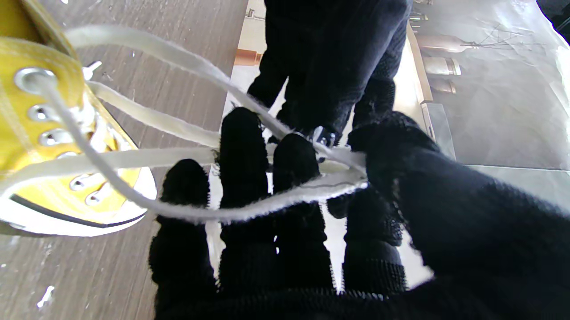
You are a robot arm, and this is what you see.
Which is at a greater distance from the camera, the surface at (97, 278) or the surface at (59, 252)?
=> the surface at (97, 278)
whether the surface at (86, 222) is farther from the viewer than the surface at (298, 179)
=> yes
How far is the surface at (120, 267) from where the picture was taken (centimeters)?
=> 26.9 centimeters
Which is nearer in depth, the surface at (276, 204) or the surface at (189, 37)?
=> the surface at (276, 204)
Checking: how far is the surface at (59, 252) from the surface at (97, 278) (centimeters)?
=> 6.4 centimeters
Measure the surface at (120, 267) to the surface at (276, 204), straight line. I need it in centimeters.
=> 27.2 centimeters
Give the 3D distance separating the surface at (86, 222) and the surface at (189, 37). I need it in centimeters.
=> 35.3 centimeters
